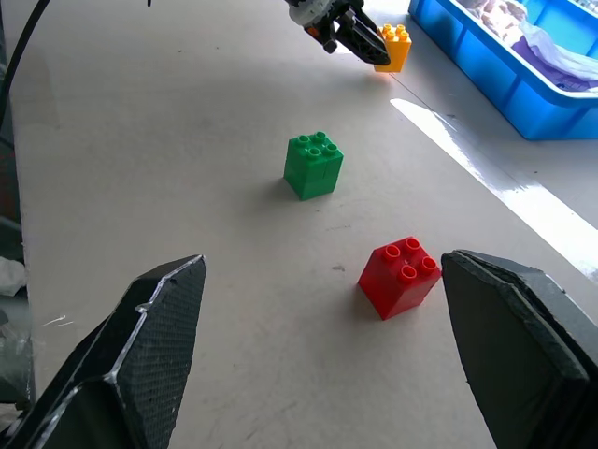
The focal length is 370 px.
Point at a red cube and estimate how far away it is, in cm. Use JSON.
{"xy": [399, 275], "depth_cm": 20.2}
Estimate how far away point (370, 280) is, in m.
0.224
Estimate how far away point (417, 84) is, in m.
0.427
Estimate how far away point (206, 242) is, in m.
0.240
